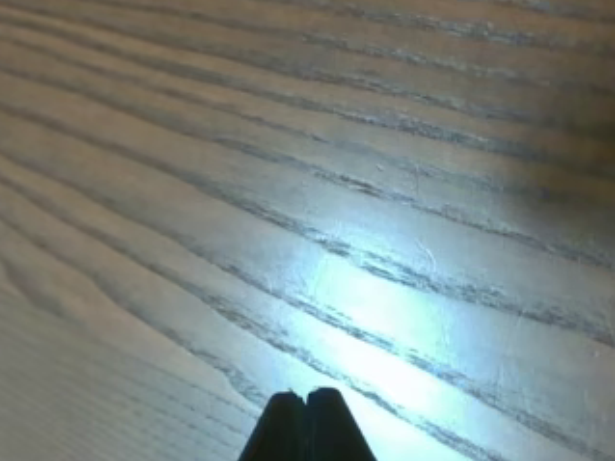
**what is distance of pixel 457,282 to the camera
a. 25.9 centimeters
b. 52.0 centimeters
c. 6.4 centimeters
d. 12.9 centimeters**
d

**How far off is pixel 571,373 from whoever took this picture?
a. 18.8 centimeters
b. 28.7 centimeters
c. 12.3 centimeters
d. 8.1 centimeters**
c

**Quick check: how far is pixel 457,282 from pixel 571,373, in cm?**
2.7 centimeters

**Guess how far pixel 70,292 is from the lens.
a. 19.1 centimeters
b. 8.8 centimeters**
a

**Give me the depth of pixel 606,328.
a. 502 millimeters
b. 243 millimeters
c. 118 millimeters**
c

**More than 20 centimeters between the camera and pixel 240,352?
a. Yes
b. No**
b

